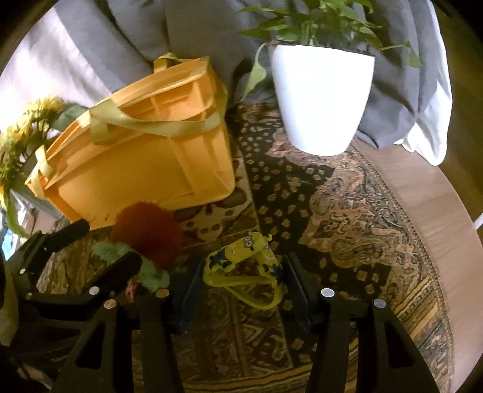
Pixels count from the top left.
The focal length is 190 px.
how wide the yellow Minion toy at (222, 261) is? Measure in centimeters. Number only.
4.6
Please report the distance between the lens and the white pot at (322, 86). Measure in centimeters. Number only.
15.6
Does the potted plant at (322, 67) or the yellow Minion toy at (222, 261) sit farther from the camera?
potted plant
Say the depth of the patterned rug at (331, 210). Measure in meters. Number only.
0.189
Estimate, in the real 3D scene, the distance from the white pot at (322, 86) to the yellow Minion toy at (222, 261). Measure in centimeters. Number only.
19.5
